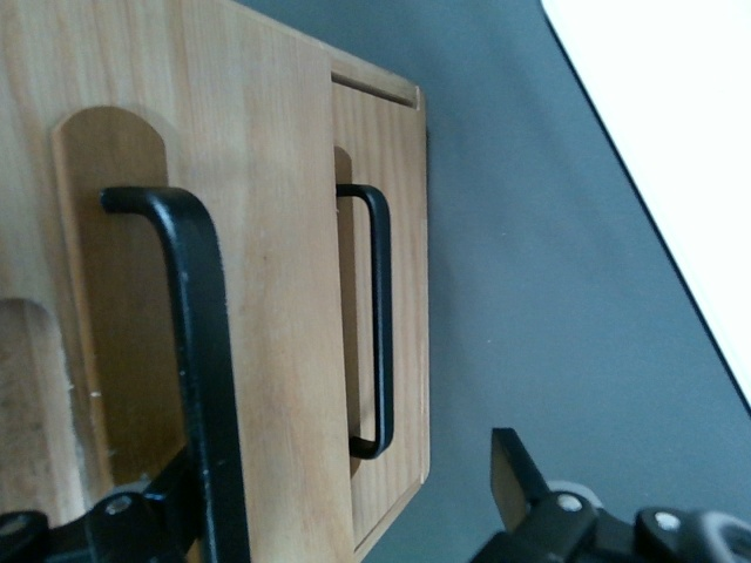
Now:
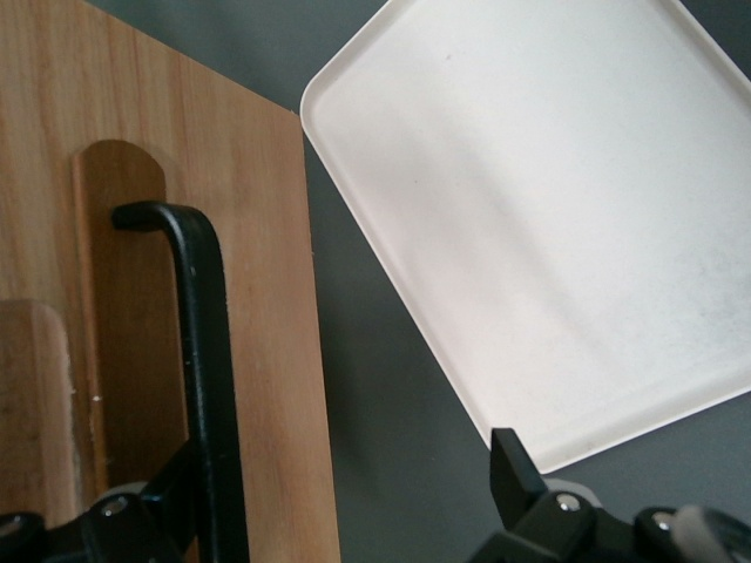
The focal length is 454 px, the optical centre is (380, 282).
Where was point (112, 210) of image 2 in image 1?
moved
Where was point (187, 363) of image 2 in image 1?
on the gripper
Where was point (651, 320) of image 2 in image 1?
out of view
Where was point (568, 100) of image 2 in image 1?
out of view
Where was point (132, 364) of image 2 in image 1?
moved
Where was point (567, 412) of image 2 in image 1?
out of view
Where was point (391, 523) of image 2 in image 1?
hidden
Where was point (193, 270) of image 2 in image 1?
moved
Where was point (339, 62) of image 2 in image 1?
out of view
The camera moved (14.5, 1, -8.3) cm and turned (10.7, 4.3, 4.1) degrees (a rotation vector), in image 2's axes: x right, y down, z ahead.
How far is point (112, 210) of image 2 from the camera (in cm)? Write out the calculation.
Same point in image 1: it moved, so can't triangulate
Depth ≈ 14.1 cm
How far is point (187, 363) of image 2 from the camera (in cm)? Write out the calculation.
Same point in image 1: it moves with the camera, so can't triangulate
Depth ≈ 11.8 cm
